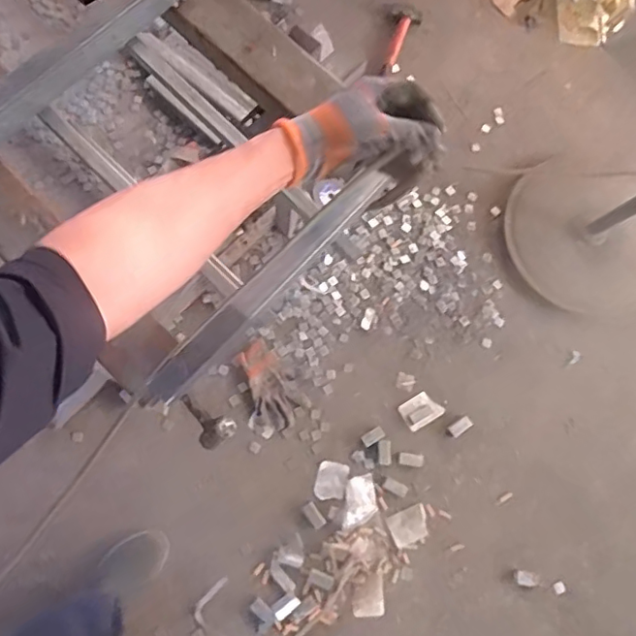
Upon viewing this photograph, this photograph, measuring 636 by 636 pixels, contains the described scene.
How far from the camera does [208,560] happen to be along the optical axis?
1373 mm

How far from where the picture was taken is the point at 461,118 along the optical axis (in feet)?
5.544

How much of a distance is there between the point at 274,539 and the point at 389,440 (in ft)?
1.203

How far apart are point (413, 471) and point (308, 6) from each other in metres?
1.444

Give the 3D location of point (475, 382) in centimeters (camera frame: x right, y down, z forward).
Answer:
(41.0, 16.6, 154.2)

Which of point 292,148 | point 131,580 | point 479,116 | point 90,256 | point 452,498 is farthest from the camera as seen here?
point 479,116

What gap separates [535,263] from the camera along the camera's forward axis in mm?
1607

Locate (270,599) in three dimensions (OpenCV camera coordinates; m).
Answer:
(-0.114, 0.653, 1.359)

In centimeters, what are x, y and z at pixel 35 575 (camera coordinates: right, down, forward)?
(-65.0, 58.8, 128.9)

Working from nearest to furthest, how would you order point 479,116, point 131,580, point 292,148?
point 292,148, point 131,580, point 479,116

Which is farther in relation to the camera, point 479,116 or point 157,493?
point 479,116

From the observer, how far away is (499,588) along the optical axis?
1416mm

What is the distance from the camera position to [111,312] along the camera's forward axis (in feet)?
1.342

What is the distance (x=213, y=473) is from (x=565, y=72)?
158.6 cm

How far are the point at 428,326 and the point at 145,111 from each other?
1.024 meters

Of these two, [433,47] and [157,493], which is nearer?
[157,493]

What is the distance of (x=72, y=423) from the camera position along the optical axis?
1.366 meters

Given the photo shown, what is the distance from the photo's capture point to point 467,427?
1.469m

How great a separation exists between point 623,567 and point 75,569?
1.320 m

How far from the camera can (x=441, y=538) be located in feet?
4.732

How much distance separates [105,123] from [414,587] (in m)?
1.486

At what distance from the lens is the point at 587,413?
155.8cm
